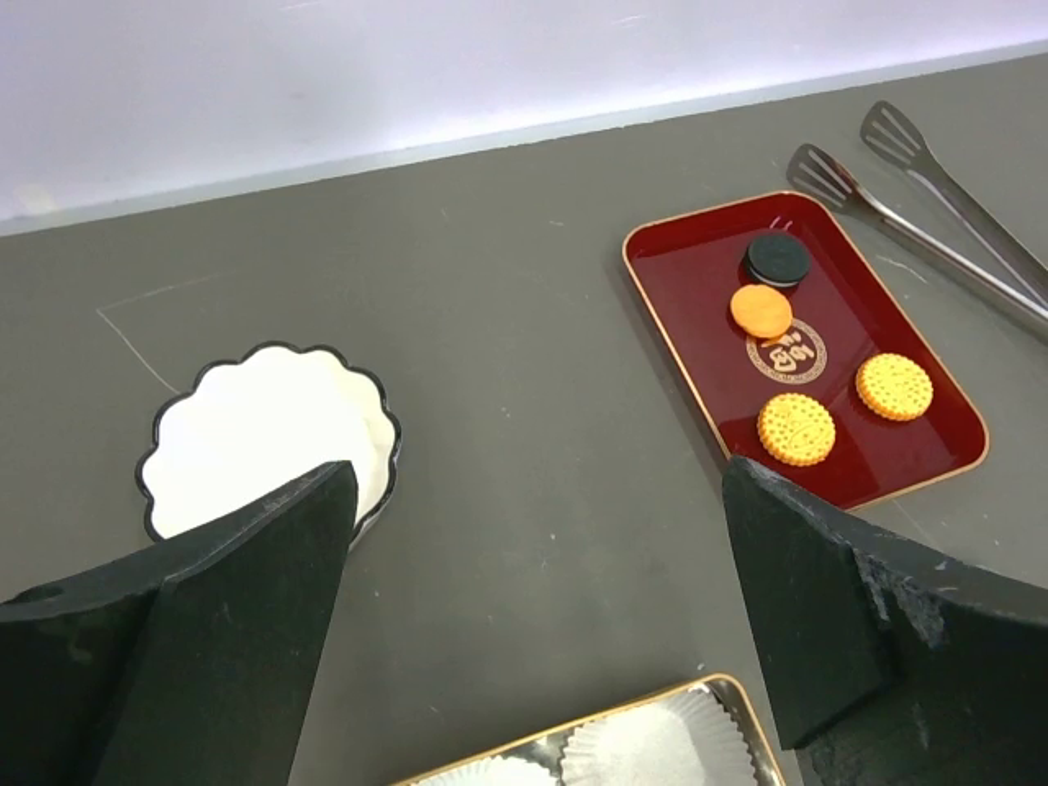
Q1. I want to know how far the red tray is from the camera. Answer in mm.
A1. 476 mm

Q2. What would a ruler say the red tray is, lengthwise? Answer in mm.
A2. 239 mm

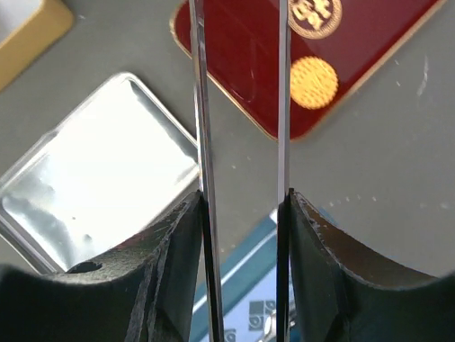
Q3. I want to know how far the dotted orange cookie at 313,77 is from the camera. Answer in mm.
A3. 332 mm

